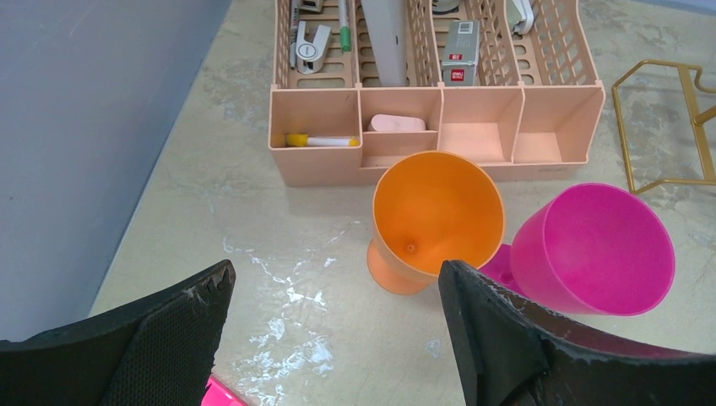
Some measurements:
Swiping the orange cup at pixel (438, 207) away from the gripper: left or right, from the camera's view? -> right
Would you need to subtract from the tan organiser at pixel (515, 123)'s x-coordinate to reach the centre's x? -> yes
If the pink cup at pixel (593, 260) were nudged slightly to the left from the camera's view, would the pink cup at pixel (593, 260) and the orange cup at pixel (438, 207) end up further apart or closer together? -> closer together
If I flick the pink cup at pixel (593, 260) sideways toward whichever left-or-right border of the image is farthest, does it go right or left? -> left
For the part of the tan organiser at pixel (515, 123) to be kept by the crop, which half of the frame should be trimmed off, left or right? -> left
